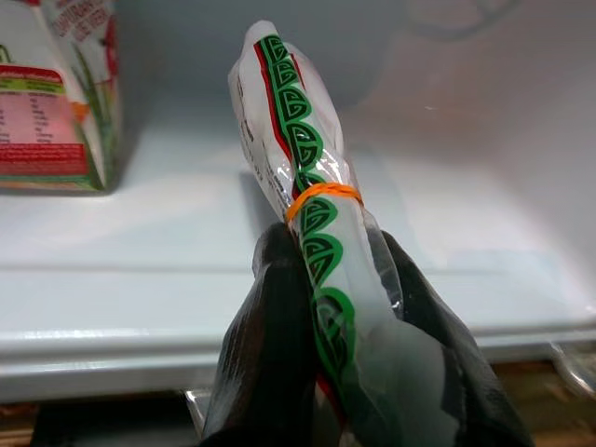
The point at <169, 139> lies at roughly 18.0 cm from the camera.
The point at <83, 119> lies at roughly 13.2 cm from the camera.
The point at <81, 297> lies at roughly 11.7 cm from the camera.
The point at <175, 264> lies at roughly 13.5 cm from the camera.
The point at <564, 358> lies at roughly 17.3 cm from the camera.
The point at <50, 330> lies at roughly 10.8 cm from the camera.
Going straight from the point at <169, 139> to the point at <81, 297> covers 9.0 cm.
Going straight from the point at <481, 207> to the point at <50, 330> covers 21.5 cm.
